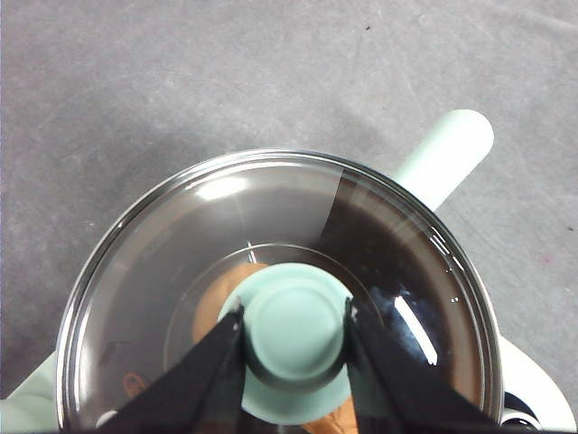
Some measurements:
How far away does pixel 229,353 sit from the point where this was shot in mm? -> The camera is 95 mm from pixel 229,353.
Estimate the camera's range to pixel 421,366. Answer in mm. -> Looks like 84 mm.
how far away is pixel 421,366 from pixel 229,353
Answer in mm. -> Around 42 mm.
Give me the depth of pixel 240,334. Answer in mm. -> Its depth is about 106 mm.
Which is at a greater distance from the camera, pixel 328,81 or pixel 226,310? -> Pixel 328,81.
What is the depth value of pixel 564,356 in mm? -> Looks like 298 mm.
Camera distance of pixel 268,386 in mm? -> It's roughly 106 mm from the lens.
Estimate the real-world distance between pixel 268,386 and pixel 328,81. Answer in mm. -> Estimated: 311 mm.
